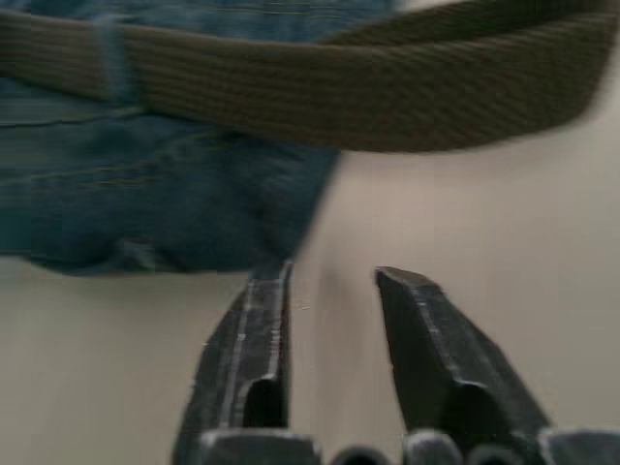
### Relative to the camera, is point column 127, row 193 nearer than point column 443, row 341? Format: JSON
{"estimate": false}

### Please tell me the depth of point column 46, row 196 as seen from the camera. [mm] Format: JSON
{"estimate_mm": 120}

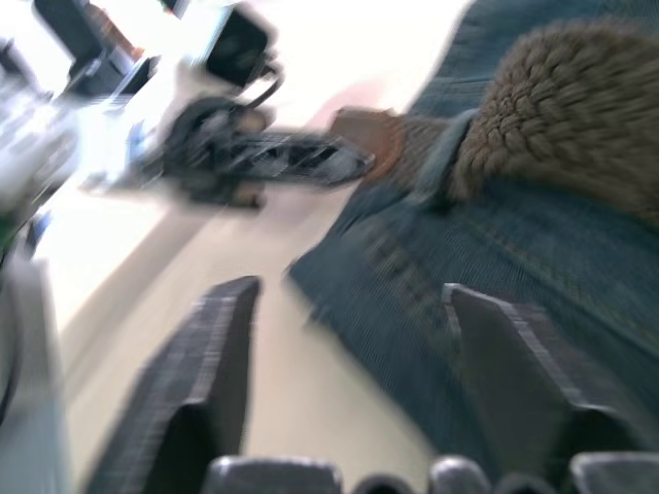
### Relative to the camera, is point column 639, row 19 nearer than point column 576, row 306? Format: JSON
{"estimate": false}

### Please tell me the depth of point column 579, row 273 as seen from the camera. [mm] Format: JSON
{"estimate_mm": 123}

